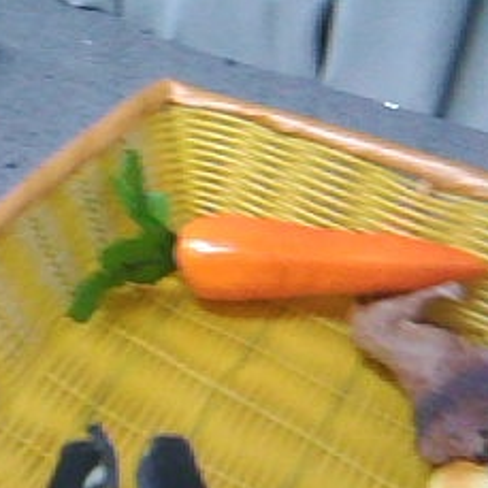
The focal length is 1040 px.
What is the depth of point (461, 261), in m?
0.478
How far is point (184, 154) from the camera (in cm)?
55.0
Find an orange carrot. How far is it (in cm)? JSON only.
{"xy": [229, 256], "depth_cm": 47.8}
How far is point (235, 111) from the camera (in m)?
0.537
